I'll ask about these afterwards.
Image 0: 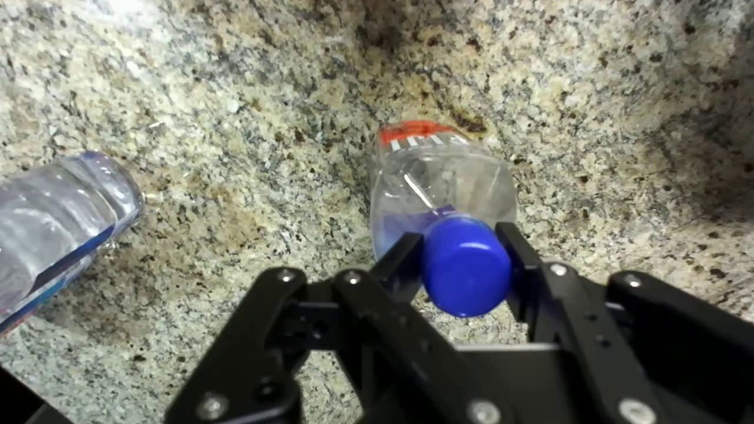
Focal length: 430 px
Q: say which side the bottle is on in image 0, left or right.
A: Left
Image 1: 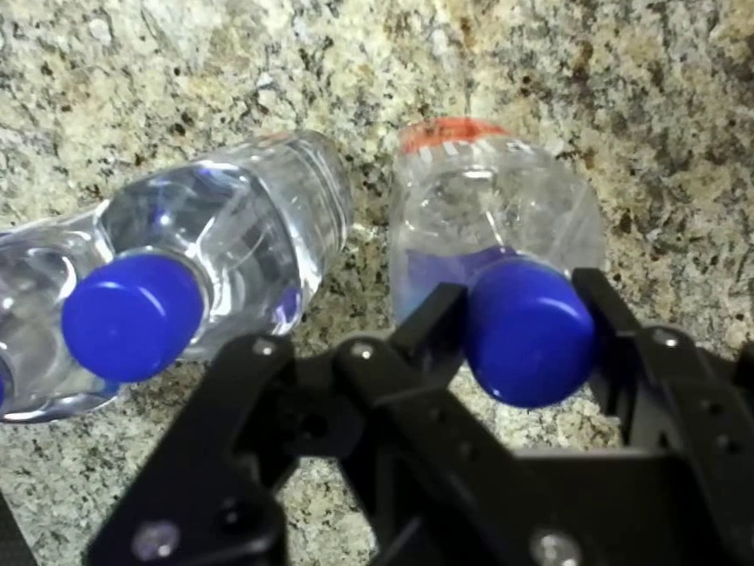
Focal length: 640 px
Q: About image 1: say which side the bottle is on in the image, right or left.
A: Right
